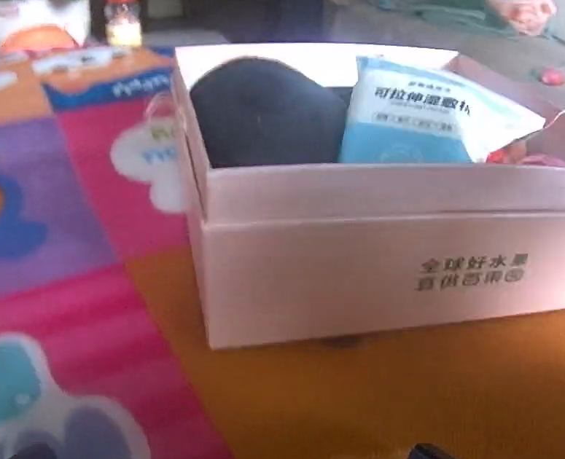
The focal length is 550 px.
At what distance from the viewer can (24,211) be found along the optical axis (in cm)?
27.1

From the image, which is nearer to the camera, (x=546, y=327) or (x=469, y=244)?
(x=469, y=244)

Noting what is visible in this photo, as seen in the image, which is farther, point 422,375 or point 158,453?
point 422,375

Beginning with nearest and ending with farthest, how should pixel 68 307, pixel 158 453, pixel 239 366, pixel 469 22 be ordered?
1. pixel 158 453
2. pixel 239 366
3. pixel 68 307
4. pixel 469 22

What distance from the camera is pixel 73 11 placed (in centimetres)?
108.6

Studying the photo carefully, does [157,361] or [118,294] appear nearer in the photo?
[157,361]

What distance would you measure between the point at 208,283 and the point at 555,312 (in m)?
0.155

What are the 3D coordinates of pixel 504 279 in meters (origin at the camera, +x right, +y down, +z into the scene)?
(0.088, 0.017, 0.202)

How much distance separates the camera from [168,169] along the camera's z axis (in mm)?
323

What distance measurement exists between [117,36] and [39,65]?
2.579 ft

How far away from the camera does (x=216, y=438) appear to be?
157 millimetres

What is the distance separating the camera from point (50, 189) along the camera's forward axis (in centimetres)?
29.5

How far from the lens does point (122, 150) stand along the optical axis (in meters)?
0.344

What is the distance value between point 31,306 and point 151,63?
0.338m

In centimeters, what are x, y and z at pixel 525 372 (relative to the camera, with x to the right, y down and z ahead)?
(9.4, 5.1, 18.9)

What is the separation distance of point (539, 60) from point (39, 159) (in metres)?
1.219

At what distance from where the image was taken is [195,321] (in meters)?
0.205

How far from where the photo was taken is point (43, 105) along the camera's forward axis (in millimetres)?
390

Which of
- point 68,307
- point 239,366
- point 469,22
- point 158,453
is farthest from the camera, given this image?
point 469,22

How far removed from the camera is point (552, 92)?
98.8 cm

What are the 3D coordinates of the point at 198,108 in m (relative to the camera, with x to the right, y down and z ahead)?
(-0.037, -0.056, 0.243)

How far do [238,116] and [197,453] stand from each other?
0.144 meters

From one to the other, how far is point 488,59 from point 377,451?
3.976 feet
